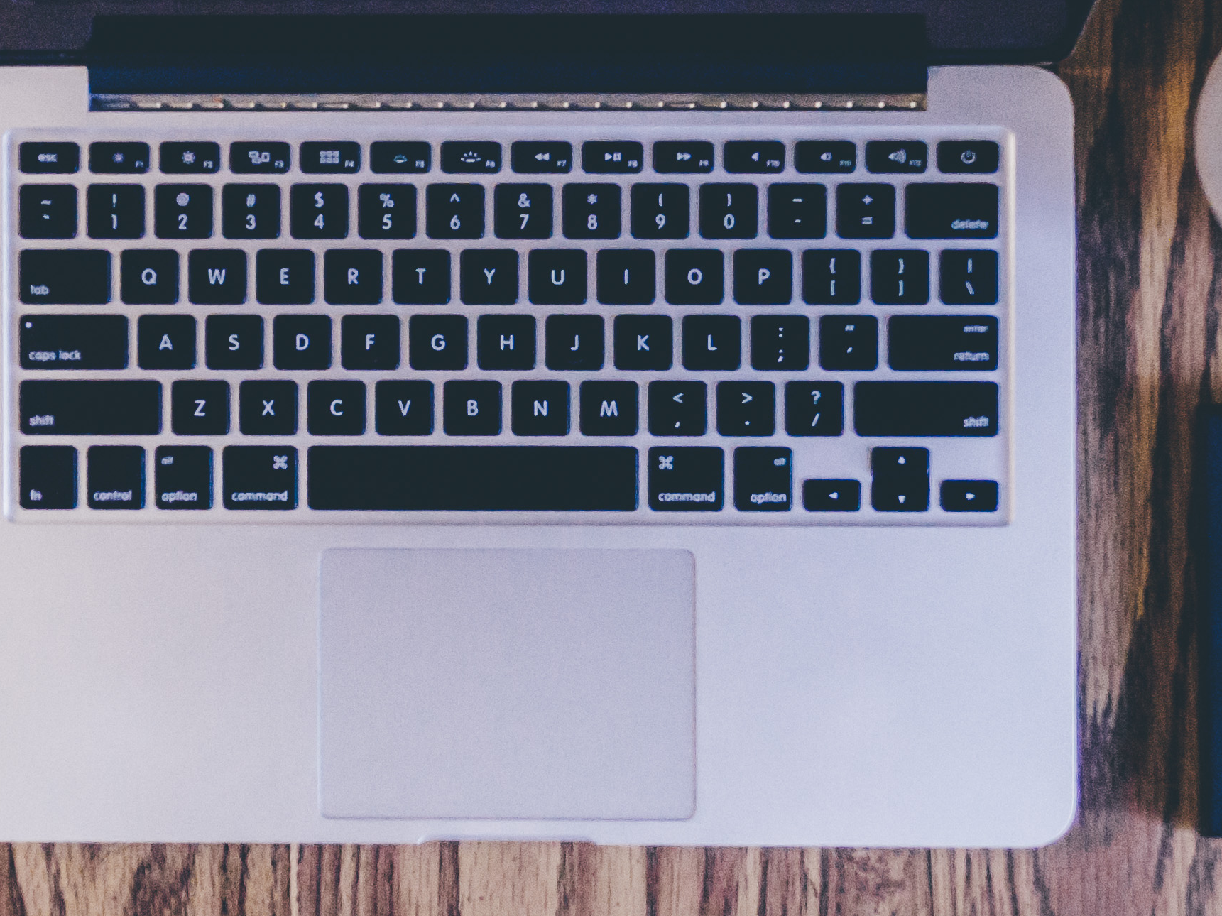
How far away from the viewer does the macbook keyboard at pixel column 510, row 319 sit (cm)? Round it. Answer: Maybe 51 centimeters.
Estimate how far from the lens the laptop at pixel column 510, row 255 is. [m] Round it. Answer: It's 0.51 meters away.
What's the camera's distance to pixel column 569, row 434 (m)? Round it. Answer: The camera is 0.51 meters from pixel column 569, row 434.
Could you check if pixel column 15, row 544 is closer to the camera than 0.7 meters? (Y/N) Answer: Y
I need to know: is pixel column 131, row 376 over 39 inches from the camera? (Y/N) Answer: N
